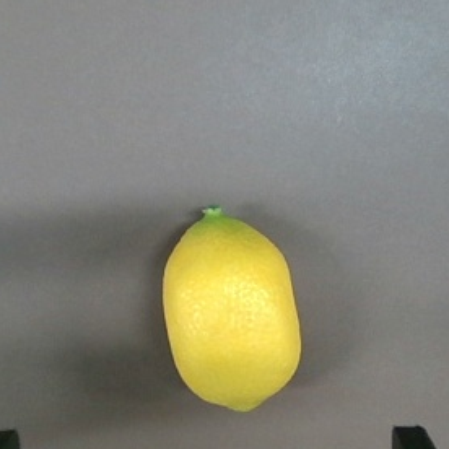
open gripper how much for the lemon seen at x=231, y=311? That'd be about 57 millimeters.
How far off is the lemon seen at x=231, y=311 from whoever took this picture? The lemon seen at x=231, y=311 sits about 260 millimeters away.
